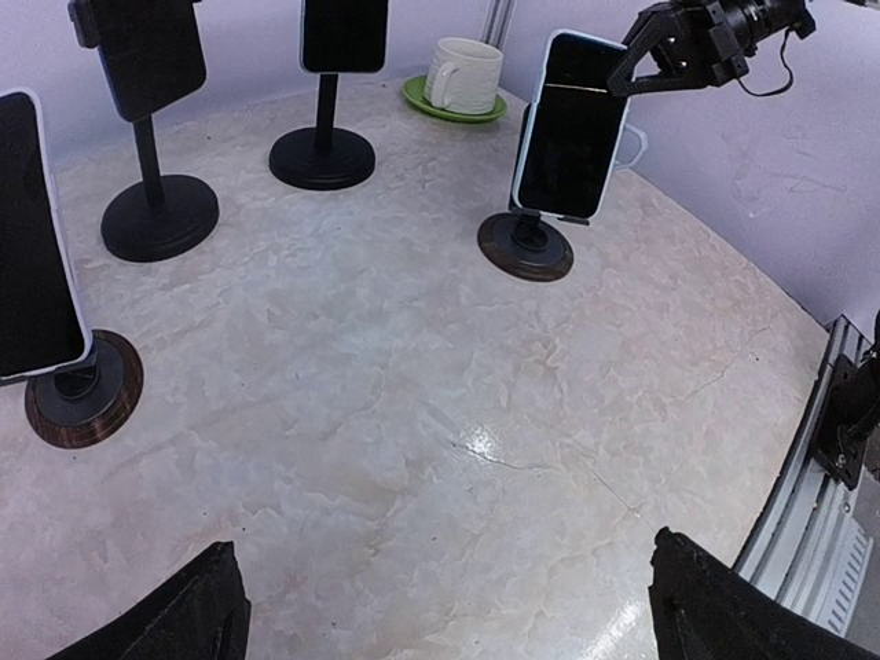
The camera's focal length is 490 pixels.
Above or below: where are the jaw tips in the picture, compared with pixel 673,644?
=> Above
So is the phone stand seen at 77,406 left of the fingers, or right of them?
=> Left
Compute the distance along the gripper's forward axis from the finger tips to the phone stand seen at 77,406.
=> 5.5 in
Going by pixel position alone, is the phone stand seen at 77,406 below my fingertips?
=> No
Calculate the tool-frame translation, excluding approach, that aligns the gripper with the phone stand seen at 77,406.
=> 9.2 in to the left, 2.6 in down
